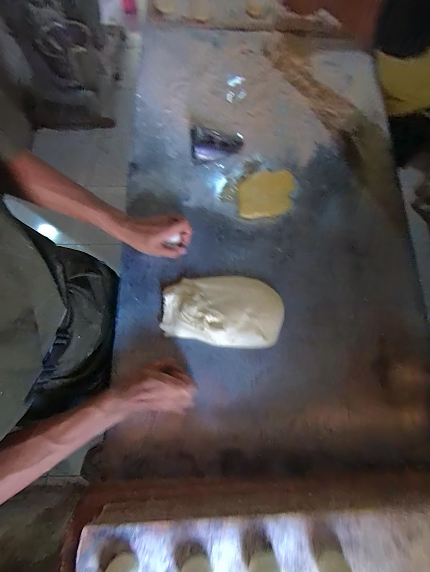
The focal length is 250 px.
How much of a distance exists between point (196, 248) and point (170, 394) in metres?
0.289

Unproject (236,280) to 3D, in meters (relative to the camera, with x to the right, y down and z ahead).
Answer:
(0.044, -0.011, 0.495)

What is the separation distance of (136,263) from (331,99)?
0.668m

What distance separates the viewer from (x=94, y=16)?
69.64 inches

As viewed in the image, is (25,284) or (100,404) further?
(100,404)

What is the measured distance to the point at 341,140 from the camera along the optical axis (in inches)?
24.69

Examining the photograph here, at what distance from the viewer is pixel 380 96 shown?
28.62 inches

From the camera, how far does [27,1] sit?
4.742 feet

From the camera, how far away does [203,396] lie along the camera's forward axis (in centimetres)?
44.7

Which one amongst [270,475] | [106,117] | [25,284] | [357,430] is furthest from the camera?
[106,117]

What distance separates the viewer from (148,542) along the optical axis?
323 mm

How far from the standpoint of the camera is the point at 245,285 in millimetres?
489

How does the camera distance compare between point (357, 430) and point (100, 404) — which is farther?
point (357, 430)

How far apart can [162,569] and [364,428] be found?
0.397m

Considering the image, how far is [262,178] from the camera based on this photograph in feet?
1.868

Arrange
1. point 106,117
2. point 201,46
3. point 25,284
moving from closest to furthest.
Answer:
point 25,284 → point 201,46 → point 106,117

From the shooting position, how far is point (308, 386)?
487 millimetres

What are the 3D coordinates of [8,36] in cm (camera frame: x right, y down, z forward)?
(-128.7, -156.2, 154.4)

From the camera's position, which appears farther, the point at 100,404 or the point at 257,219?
the point at 257,219

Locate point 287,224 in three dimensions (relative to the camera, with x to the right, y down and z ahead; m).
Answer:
(0.160, -0.135, 0.545)

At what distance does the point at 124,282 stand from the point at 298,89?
668 mm

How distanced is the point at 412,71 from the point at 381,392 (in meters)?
0.830

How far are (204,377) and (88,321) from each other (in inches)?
9.01
